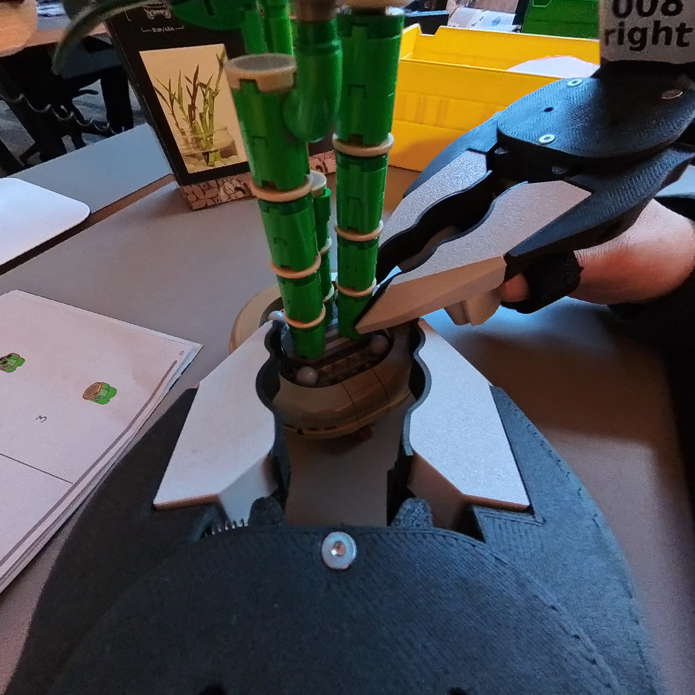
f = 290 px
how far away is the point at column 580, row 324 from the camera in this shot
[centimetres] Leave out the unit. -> 22.6
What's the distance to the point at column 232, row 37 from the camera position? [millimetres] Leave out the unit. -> 236
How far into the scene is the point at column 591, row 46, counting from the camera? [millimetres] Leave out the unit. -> 353
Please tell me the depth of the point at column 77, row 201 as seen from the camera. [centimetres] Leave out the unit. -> 31.0
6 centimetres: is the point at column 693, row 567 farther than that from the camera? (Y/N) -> Y
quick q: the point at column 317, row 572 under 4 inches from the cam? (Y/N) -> Y
